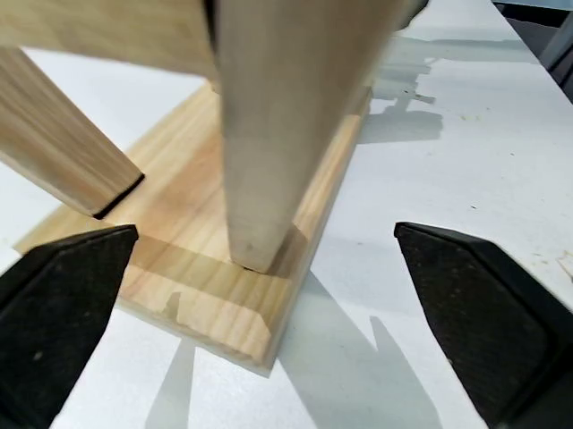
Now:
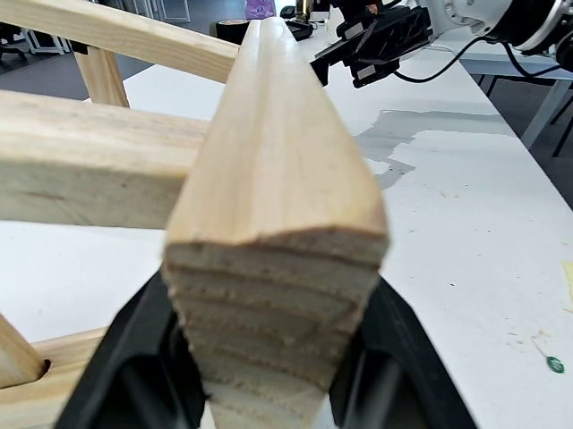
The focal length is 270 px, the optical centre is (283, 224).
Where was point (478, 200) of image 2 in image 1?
[500, 124]
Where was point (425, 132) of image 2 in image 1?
[441, 54]
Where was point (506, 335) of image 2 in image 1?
[530, 255]
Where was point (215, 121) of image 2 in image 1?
moved
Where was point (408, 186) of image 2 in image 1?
[425, 108]
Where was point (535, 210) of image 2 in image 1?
[559, 135]
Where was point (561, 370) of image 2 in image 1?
out of view
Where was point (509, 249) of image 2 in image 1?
[533, 173]
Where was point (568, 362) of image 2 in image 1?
out of view
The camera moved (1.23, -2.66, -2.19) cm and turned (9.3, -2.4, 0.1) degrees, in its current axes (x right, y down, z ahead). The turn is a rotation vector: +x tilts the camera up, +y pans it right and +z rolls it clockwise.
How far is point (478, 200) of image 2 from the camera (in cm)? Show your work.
Match in image 1: (500, 124)
Lens distortion: small
Without the rotation = (500, 124) rotated by (-9.3, 2.4, -0.1) degrees = (508, 169)
Shift in y = 169 - 200 = -31 px
Pixels from centre = 169 - 224 = -55 px
Depth = (focal length × move down - pixels from centre × move ahead) / shift = (270 × (-2.66) - (-55) × (-2.19)) / (-31) = (-718.2 - 120.45) / (-31) = -838.65 / (-31) = 27.1 cm
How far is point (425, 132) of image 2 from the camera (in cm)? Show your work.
Match in image 1: (441, 54)
Lens distortion: small
Without the rotation = (441, 54) rotated by (-9.3, 2.4, -0.1) degrees = (442, 106)
Shift in y = 106 - 132 = -26 px
Pixels from centre = 106 - 224 = -118 px
Depth = (focal length × move down - pixels from centre × move ahead) / shift = (270 × (-2.66) - (-118) × (-2.19)) / (-26) = (-718.2 - 258.42) / (-26) = -976.62 / (-26) = 37.6 cm
